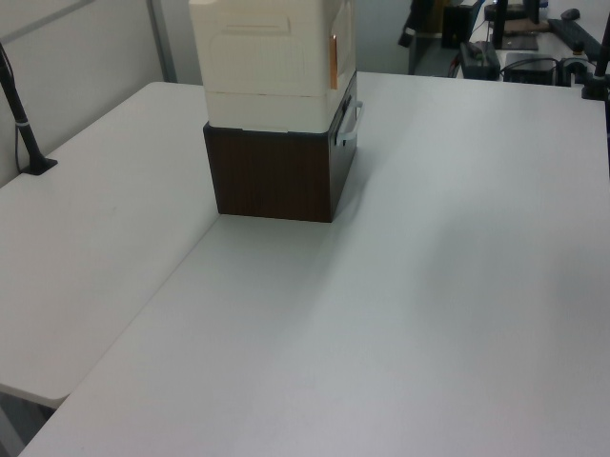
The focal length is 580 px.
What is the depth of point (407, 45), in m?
1.04
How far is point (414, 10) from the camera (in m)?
0.98
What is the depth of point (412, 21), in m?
0.99
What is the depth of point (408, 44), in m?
1.04
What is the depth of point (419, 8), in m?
0.97
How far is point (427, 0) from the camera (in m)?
0.96
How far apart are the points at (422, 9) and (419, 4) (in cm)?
1.1
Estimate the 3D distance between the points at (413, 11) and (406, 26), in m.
0.04
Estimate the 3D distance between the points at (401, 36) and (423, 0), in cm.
8.4
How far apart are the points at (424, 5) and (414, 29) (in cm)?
5.5
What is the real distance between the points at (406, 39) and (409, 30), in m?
0.01
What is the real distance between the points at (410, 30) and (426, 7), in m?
0.06
